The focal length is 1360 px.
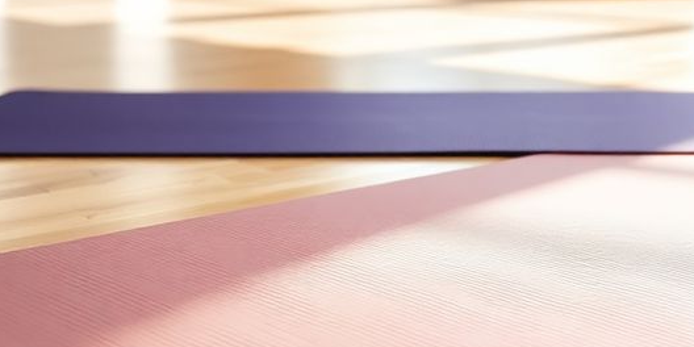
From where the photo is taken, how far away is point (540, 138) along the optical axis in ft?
7.97

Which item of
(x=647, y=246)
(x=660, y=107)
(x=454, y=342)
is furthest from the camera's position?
(x=660, y=107)

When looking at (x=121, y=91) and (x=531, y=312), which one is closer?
(x=531, y=312)

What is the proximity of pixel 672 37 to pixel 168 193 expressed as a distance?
8.25ft

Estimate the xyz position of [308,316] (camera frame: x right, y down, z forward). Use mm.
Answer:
(-40, 148, 1414)

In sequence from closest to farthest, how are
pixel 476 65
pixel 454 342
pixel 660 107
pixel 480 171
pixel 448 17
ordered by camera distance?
pixel 454 342 < pixel 480 171 < pixel 660 107 < pixel 476 65 < pixel 448 17

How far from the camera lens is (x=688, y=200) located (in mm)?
1951

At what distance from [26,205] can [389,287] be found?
0.70 metres

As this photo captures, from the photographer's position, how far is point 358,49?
394 centimetres

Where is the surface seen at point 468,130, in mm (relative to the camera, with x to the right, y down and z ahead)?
(226, -80, 2516)

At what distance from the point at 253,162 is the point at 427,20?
101 inches

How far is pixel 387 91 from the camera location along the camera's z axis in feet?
10.1

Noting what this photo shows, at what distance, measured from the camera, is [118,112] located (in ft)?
9.15

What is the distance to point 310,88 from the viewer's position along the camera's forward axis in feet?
10.3

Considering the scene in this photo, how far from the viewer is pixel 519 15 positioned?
16.3ft

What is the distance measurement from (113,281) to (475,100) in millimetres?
1480

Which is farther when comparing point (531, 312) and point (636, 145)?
point (636, 145)

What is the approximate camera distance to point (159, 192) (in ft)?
6.80

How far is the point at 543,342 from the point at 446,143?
3.57 ft

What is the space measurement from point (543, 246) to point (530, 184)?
370 millimetres

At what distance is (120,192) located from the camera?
2.07m

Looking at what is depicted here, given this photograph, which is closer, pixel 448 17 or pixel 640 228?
pixel 640 228

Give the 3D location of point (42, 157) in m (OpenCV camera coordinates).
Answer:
(-0.52, -0.03, 2.36)
